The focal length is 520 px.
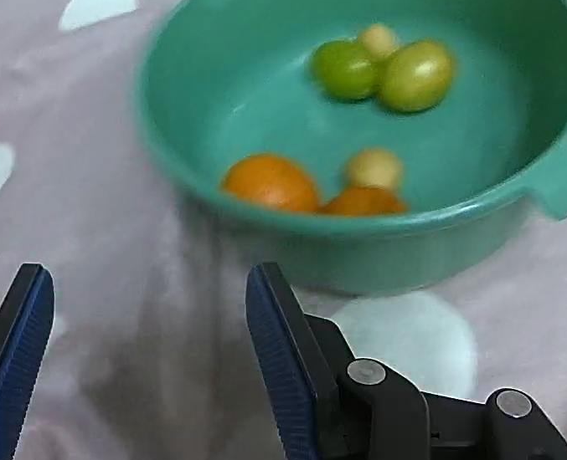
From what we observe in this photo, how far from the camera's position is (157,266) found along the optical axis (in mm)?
212

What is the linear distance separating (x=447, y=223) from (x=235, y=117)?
170mm

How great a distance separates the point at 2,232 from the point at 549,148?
0.30 meters

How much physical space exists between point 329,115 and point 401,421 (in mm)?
234

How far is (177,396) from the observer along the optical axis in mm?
176

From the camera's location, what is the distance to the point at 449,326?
0.680ft

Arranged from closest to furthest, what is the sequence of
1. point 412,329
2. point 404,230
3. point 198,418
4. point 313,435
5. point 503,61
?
point 313,435
point 404,230
point 198,418
point 412,329
point 503,61

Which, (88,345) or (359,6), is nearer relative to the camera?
(88,345)

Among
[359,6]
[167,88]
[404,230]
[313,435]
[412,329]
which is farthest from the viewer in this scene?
[359,6]

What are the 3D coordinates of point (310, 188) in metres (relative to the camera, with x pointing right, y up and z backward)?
(0.012, 0.018, -0.227)

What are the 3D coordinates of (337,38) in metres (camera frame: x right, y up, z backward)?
(0.037, 0.117, -0.305)

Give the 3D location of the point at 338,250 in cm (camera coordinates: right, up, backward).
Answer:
(1.9, -0.7, -17.5)

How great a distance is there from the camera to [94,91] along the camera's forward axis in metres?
0.35

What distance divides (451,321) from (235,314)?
0.303ft

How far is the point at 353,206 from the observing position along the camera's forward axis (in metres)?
0.21

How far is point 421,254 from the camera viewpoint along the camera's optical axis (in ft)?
0.58

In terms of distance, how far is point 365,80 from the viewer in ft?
0.91

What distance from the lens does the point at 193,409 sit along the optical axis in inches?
7.07

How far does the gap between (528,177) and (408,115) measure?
0.454 ft

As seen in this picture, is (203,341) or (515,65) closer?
(203,341)

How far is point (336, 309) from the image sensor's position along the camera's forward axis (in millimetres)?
222

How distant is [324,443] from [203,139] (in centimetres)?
21.4

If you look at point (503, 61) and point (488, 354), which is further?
point (503, 61)
